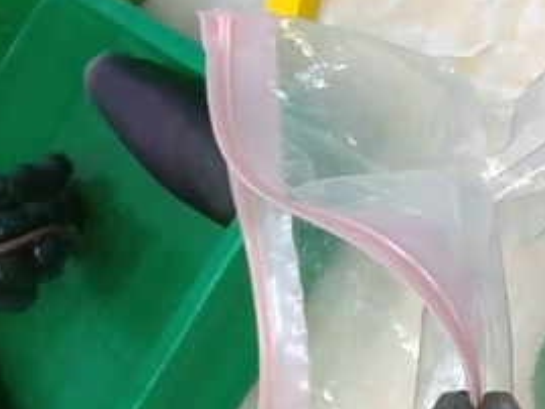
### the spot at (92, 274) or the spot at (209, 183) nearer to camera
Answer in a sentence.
That's the spot at (209, 183).

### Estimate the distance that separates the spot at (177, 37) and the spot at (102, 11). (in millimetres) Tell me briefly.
roughly 66 mm

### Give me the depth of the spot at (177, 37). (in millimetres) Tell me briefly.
412 mm, roughly.

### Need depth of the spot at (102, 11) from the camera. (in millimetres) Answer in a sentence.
I'd estimate 463 mm.

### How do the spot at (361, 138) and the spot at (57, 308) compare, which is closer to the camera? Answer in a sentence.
I'd say the spot at (361, 138).

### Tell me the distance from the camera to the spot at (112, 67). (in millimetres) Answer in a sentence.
The spot at (112, 67) sits about 479 mm away.

